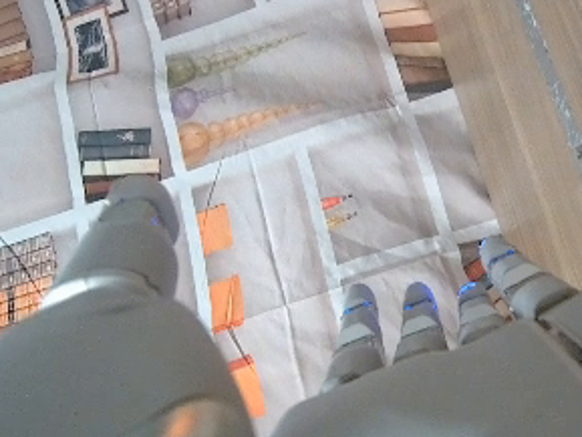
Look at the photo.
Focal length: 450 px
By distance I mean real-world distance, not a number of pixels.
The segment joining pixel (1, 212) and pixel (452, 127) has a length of 600 mm.
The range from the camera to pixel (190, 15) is 719 mm.
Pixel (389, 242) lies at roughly 539 mm from the camera.
